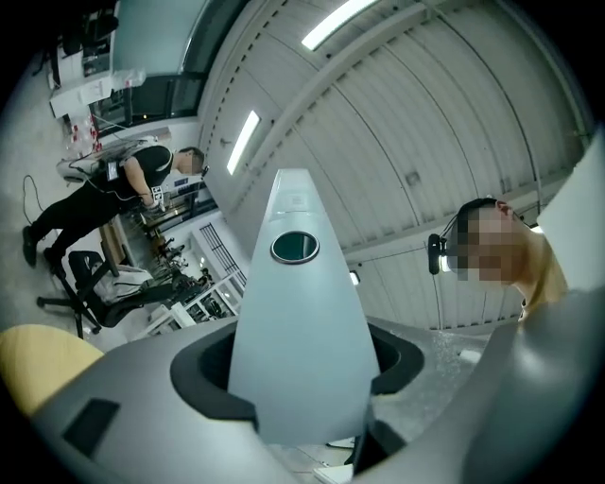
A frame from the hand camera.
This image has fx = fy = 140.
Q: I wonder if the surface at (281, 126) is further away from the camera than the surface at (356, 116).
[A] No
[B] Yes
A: B
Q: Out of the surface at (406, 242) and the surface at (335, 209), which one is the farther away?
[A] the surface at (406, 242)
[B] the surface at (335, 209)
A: B
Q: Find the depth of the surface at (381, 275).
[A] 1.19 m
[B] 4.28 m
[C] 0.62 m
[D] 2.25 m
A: D
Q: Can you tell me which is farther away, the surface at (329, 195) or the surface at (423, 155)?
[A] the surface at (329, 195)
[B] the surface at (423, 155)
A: A
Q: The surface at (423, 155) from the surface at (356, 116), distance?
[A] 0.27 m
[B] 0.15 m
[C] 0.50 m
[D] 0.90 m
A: D
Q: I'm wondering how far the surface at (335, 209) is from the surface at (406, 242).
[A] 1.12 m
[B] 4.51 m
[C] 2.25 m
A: A
